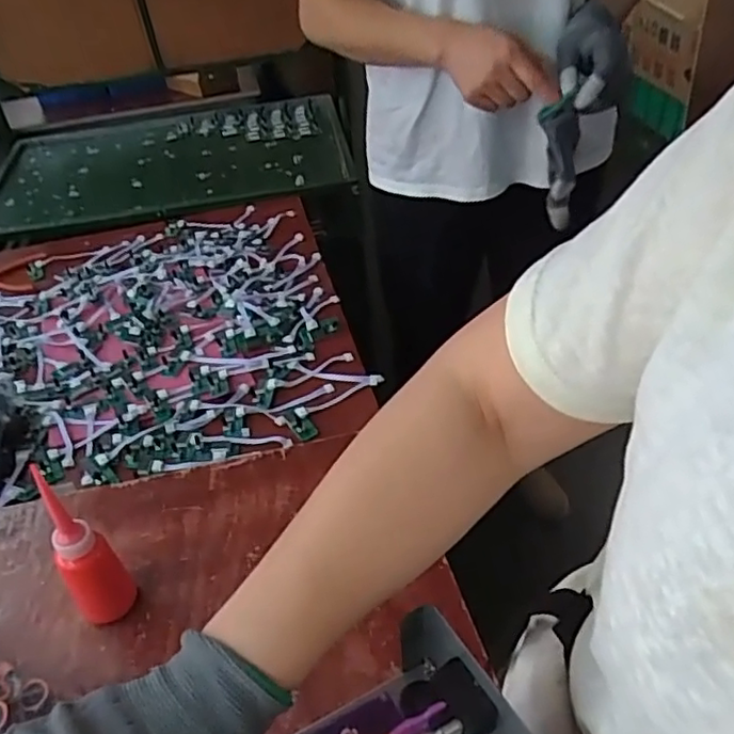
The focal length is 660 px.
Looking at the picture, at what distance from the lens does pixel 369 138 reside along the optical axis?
1.133 meters

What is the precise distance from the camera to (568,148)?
2.836 feet

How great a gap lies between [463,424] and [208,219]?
1.097 metres

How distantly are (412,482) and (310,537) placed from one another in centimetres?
5.5

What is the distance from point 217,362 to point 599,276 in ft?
2.394

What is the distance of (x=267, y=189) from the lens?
4.804 feet

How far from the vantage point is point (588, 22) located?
85.7 cm

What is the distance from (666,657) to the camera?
0.658 ft

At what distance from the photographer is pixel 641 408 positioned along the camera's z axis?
250 mm

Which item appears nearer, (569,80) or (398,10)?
(569,80)

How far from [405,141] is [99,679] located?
85.5cm

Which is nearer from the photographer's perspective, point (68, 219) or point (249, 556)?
point (249, 556)

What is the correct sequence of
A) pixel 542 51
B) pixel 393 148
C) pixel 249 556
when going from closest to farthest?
pixel 249 556 < pixel 542 51 < pixel 393 148

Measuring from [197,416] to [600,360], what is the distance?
66.4cm

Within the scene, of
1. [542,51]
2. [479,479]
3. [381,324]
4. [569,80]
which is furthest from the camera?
[381,324]

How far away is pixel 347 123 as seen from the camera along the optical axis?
1.746 meters

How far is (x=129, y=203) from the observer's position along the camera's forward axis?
142.3cm

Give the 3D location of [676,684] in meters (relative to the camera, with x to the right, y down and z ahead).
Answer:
(0.093, 0.096, 0.198)

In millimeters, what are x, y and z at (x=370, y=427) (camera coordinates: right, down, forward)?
(1, 32, 336)

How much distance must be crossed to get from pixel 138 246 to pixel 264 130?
63.3 centimetres

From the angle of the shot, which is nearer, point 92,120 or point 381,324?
point 381,324

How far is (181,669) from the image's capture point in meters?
0.292

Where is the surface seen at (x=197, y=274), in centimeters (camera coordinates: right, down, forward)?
(-29.2, -15.4, 113.8)
